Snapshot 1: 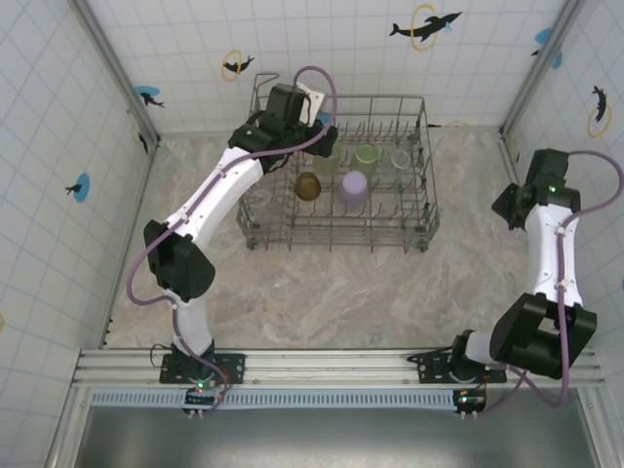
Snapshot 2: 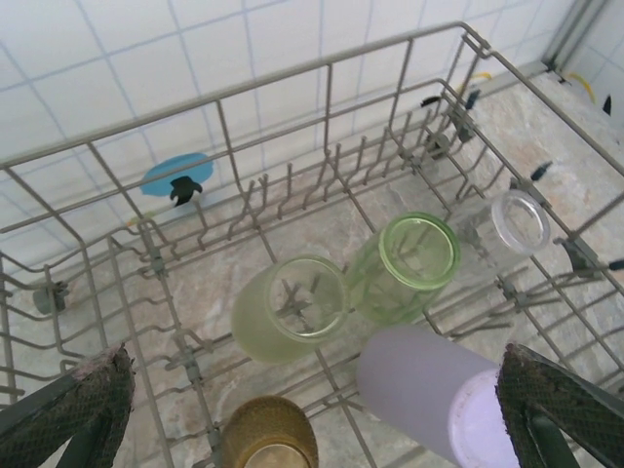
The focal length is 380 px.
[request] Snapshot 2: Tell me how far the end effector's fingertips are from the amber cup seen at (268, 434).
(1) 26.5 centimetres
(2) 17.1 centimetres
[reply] (2)
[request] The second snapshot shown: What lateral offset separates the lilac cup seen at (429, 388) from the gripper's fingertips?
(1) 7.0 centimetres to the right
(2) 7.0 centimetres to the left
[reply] (1)
